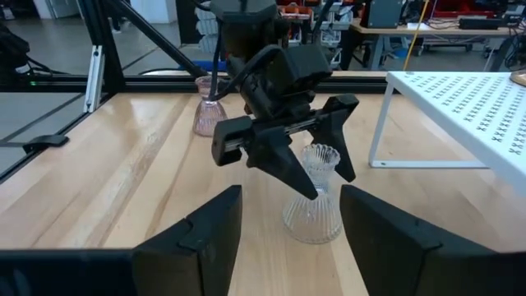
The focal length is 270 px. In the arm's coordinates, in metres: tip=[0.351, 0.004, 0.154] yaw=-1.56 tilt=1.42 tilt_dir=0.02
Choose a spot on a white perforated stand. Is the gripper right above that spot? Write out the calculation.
White perforated stand: at (473, 102)
Going straight down, the gripper lands: below the picture
Error right in the picture ≈ 0.185 m
Error up in the picture ≈ 0.152 m
Picture right, in the arm's axes = (cos(yaw), sin(yaw)) = (cos(-1.56), sin(-1.56)) = (0.011, -1.000)
Picture up, in the arm's axes = (-sin(yaw), cos(yaw)) = (1.000, 0.011)
Move = error right × picture right + error up × picture up = 0.185 × (0.011, -1.000) + 0.152 × (1.000, 0.011) = (0.154, -0.183) m
Goal = tip + move = (0.351, 0.004) + (0.154, -0.183) = (0.505, -0.179) m
Distance to move = √(0.154² + (-0.183)²) = 0.239 m
Lined up (within 0.02 m)? 0.239 ≥ 0.02, so no
